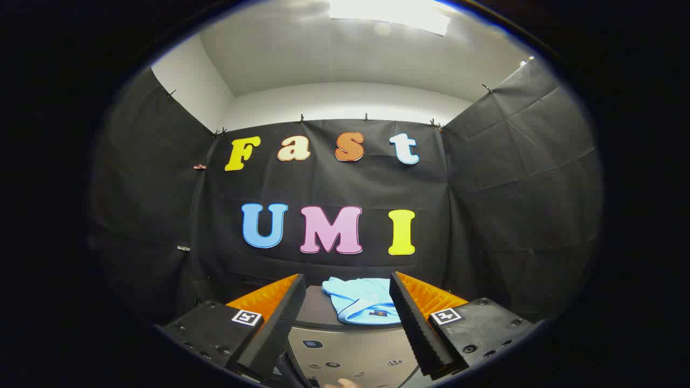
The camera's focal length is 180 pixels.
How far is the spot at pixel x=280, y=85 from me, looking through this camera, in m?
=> 1.886
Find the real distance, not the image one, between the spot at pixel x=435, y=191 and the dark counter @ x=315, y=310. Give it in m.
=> 0.992
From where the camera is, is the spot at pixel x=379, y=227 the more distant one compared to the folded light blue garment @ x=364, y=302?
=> yes
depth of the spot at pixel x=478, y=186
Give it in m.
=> 0.778
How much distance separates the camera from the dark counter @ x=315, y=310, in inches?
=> 15.1
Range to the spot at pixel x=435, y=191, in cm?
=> 102.8
